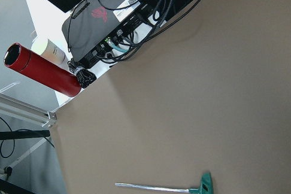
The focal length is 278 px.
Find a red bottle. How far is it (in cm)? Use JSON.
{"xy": [42, 72], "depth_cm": 70.3}
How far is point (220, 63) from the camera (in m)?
0.521
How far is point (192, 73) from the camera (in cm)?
54.7
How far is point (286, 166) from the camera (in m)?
0.409
